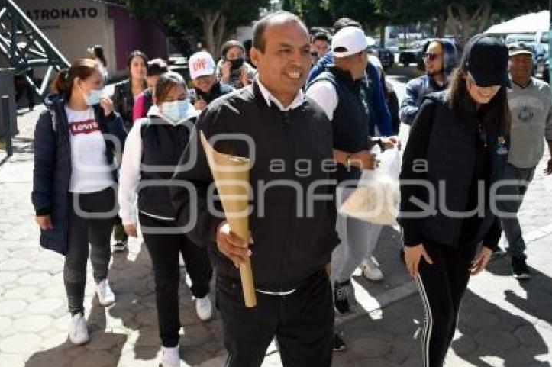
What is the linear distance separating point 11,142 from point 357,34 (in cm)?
881

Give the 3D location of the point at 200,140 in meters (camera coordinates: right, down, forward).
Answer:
(-0.30, -0.17, 2.40)

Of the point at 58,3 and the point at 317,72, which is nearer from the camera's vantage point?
the point at 317,72

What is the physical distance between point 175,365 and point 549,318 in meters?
2.65

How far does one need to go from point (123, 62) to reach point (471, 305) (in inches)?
1146

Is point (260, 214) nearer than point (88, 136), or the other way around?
point (260, 214)

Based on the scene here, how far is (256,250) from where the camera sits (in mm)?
2405

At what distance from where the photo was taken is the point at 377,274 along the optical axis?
5077 mm

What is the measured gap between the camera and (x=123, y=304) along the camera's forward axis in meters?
4.85

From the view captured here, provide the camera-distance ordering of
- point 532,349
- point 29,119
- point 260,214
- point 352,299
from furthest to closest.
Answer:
point 29,119, point 352,299, point 532,349, point 260,214

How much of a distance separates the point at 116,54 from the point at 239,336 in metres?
29.6

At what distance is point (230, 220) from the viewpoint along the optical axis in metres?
2.15

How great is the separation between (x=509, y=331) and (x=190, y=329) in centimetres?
226

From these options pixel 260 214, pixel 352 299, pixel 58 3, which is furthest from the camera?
pixel 58 3

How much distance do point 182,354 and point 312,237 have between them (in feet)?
6.28

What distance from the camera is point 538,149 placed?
15.7 ft

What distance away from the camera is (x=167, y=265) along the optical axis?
3744mm

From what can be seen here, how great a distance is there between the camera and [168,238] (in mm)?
3731

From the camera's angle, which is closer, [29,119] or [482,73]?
[482,73]

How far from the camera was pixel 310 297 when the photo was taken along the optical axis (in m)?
2.55

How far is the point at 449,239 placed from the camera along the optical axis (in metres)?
2.96

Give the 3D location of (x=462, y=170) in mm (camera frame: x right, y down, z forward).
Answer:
(906, -63, 2887)

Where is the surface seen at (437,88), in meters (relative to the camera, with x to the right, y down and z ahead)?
(1.41, -0.83, 5.16)
